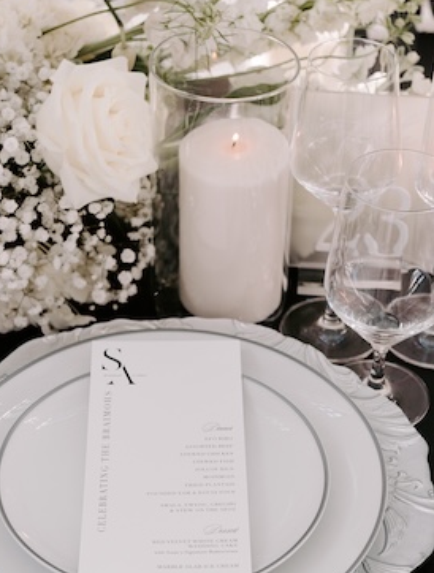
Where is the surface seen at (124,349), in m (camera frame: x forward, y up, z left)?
(1.00, -0.05, 0.07)

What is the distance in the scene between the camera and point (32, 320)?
1092 mm

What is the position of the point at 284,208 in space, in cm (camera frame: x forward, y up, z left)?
(108, 7, -6)

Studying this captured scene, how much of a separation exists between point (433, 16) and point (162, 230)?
613mm

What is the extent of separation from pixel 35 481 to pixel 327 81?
435 mm

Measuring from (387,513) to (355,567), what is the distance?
81 millimetres

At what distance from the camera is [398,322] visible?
39.1 inches

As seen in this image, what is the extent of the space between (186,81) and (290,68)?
0.09 meters

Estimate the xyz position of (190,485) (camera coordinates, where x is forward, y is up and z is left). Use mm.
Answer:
(897, -142, 19)

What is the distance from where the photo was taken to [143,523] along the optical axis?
87 cm

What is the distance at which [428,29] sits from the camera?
151cm

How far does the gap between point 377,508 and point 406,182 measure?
298 mm

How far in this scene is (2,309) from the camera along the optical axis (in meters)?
1.08

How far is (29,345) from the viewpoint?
1039mm

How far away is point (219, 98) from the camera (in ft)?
3.41

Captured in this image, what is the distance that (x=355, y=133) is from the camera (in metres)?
1.09

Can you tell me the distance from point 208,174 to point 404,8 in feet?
0.89

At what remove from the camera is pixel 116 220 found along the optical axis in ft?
3.63
